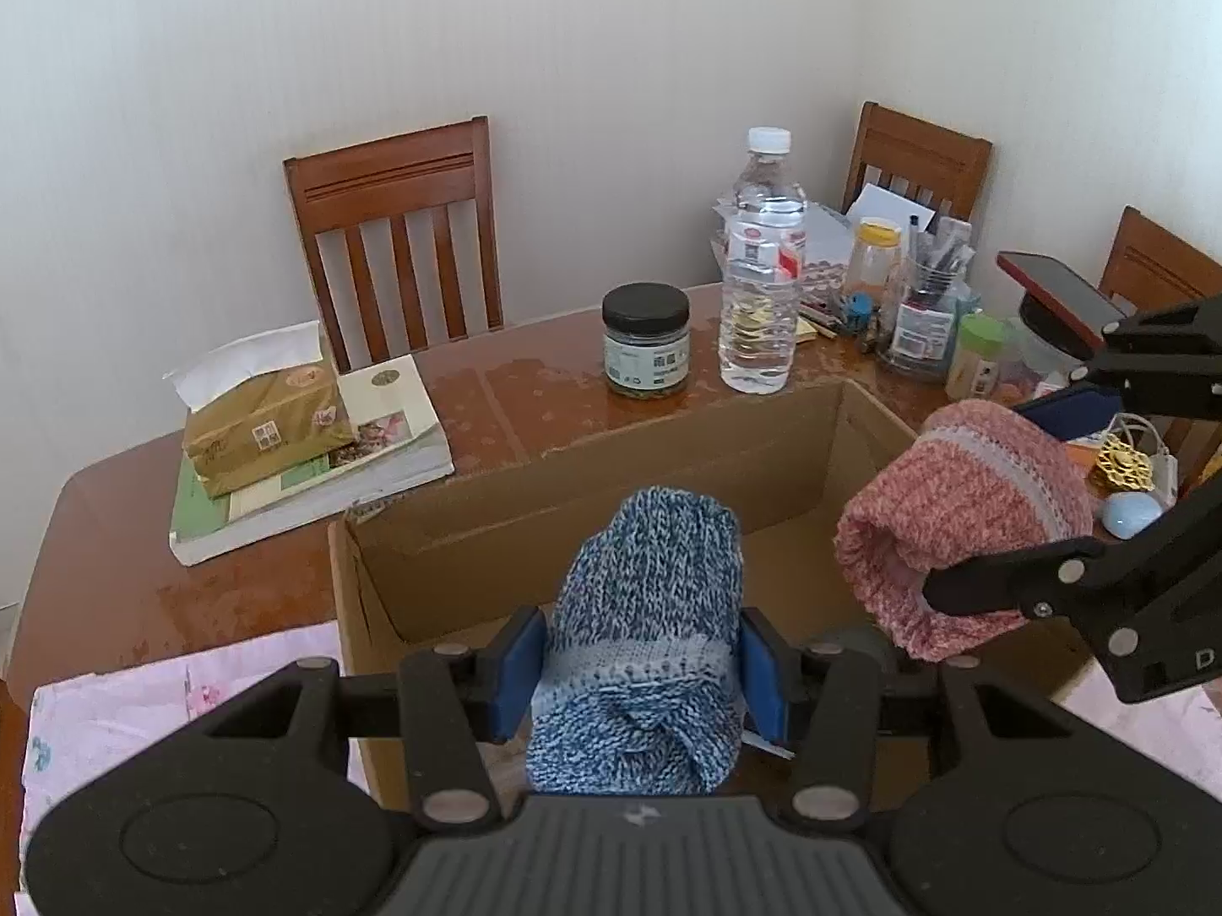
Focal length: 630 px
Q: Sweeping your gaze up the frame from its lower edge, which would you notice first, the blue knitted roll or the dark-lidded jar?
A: the blue knitted roll
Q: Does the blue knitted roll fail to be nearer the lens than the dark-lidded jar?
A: no
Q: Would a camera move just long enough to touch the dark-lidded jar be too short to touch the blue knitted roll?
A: no
